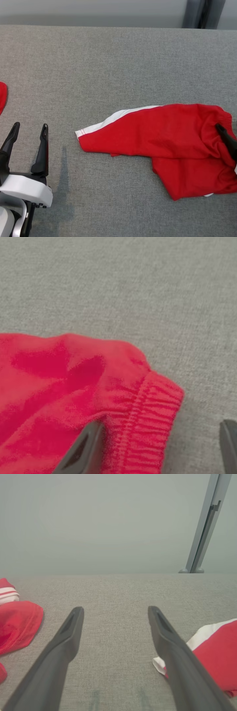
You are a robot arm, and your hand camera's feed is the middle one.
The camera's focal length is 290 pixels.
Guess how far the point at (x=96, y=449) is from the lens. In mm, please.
91 mm or so.
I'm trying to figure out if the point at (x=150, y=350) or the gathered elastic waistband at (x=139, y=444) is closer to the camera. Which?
The closer one is the gathered elastic waistband at (x=139, y=444).
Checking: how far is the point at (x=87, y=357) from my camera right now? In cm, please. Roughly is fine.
13 cm, roughly.
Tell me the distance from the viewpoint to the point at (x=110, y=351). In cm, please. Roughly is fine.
Depth: 12 cm.
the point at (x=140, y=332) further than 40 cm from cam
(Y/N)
N.
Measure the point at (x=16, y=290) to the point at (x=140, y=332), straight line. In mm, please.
Straight line: 109 mm.
